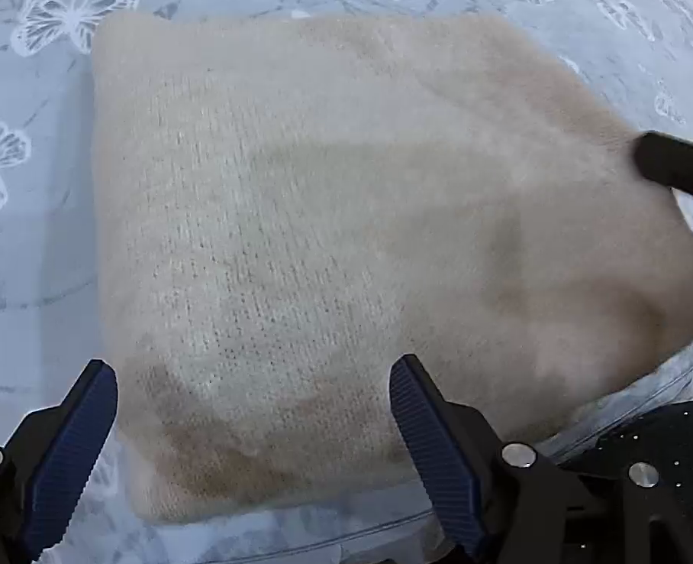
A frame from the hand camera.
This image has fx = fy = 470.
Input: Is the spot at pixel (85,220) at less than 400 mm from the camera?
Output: Yes
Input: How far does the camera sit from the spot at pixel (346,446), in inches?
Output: Close to 5.6 in.
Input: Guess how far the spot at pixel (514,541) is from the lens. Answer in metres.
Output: Around 0.062 m.
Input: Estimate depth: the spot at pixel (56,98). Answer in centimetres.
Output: Around 24.7 cm.
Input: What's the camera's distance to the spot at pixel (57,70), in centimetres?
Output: It's about 25.4 cm away.
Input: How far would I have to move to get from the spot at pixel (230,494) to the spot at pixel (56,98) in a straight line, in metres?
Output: ~0.265 m
